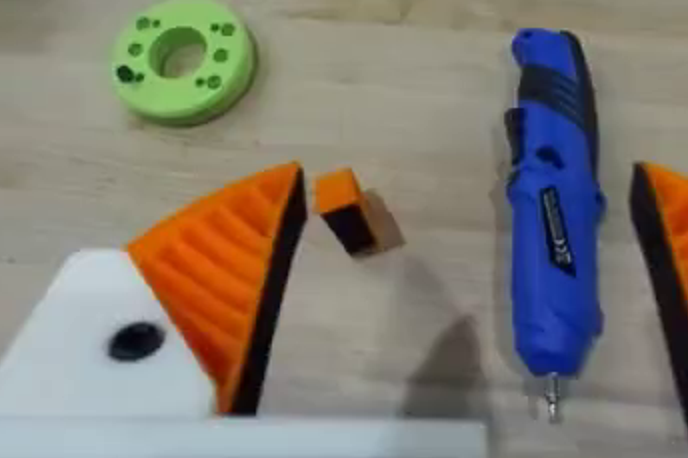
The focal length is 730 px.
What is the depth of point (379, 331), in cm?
41.6
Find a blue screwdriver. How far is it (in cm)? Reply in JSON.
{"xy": [553, 121], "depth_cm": 42.3}
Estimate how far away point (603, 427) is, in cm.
39.2
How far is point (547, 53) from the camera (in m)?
0.44
